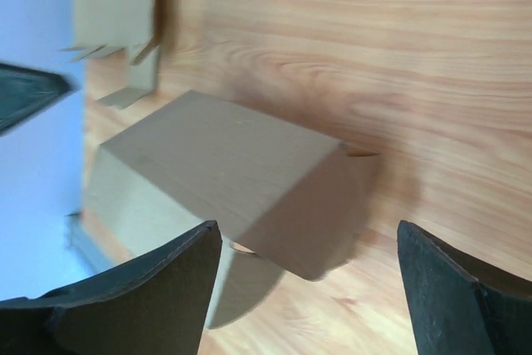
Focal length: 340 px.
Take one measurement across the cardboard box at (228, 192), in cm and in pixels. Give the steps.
Actual span ~ 20.7 cm
Endpoints: (97, 152), (358, 232)
Span in pixels = sqrt((358 - 97)**2 + (232 - 152)**2) = 273 px
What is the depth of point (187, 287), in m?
0.11
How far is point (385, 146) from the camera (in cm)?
24.8
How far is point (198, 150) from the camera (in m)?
0.23
